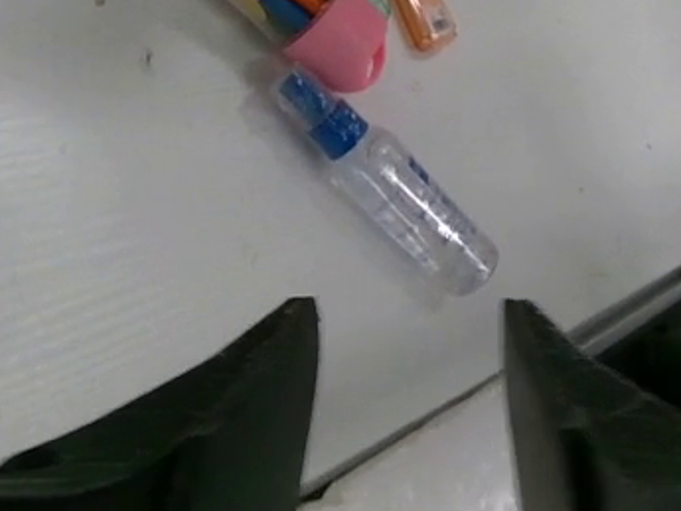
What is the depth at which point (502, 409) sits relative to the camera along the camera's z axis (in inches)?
15.22

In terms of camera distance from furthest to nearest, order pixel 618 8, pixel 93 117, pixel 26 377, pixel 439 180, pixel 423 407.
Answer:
pixel 618 8
pixel 439 180
pixel 423 407
pixel 93 117
pixel 26 377

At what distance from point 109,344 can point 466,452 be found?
0.578ft

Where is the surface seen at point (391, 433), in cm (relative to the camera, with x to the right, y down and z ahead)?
(2.4, 8.0, 35.1)

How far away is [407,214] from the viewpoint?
0.346 meters

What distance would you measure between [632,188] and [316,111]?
257mm

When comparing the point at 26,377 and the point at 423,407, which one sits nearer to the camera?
the point at 26,377

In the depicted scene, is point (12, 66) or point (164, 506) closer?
point (164, 506)

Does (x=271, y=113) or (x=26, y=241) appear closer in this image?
(x=26, y=241)

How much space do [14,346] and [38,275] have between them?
0.025m

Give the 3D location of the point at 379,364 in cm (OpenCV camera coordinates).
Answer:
(1.9, 4.9, 35.2)

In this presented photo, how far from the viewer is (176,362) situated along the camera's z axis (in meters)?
0.300

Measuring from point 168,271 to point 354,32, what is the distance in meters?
0.125

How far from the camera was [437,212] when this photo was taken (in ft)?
1.143

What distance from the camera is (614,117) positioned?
488 mm

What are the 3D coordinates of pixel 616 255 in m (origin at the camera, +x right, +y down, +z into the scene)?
(0.173, 0.000, 0.466)

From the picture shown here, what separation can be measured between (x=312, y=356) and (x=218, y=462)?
0.181 feet

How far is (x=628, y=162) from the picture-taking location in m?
0.489

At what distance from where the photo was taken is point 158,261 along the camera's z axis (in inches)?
11.91

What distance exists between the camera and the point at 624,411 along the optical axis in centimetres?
8.6

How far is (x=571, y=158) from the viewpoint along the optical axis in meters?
0.455

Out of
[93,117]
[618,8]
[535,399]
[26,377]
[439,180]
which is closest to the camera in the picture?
[535,399]

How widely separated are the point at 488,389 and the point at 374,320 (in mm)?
77
